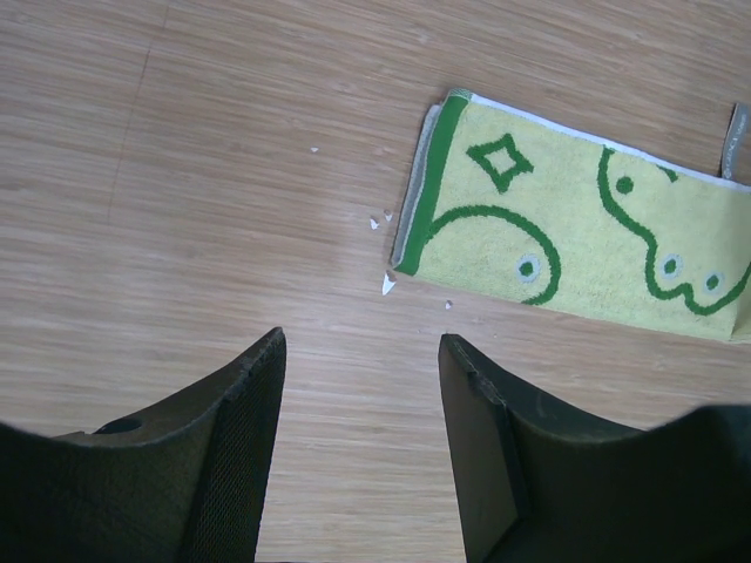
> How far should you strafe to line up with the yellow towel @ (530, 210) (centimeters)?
11.1 centimeters to the right to line up with the yellow towel @ (530, 210).
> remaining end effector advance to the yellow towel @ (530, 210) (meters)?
Still 0.159 meters.
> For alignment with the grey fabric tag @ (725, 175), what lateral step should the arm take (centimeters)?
About 27.3 centimeters to the right.
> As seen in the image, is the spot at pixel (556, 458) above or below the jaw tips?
In the image, the spot at pixel (556, 458) is below the jaw tips.
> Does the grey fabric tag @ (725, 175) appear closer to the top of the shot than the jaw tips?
Yes.
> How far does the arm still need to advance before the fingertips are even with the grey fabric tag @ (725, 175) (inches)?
Roughly 8.0 inches ahead of the tips.
